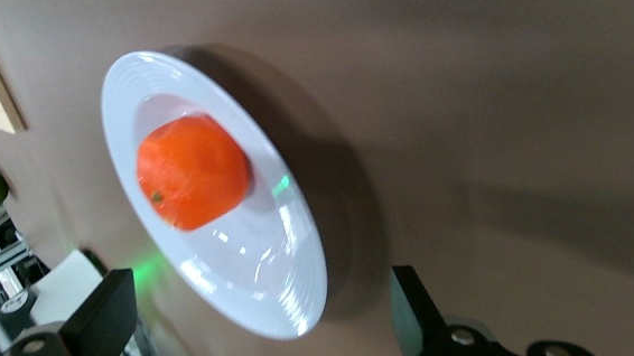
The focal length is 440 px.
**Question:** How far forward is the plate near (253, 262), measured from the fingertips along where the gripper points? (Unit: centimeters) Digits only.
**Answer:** 14.6

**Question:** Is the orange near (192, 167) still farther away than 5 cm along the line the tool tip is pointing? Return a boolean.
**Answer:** true

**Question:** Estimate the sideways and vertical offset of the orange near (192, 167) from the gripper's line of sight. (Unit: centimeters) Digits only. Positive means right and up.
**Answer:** [-4.8, +1.8]

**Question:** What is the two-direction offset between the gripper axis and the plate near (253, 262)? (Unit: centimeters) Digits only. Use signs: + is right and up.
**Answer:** [-1.7, -6.5]

